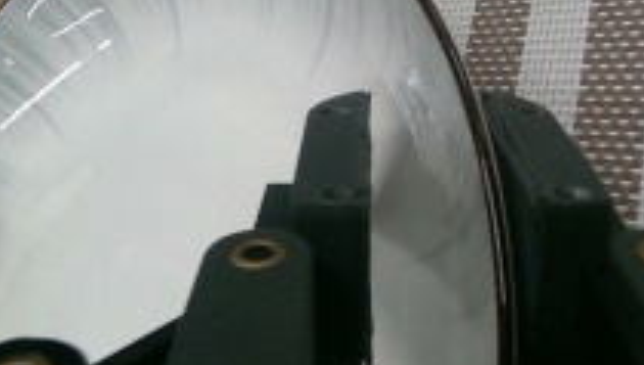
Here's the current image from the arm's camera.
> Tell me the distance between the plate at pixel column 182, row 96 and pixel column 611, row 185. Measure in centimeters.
9.7 centimeters
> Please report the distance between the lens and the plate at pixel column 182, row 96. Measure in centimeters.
15.5 centimeters
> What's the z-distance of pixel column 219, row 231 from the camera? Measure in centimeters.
13.2 centimeters
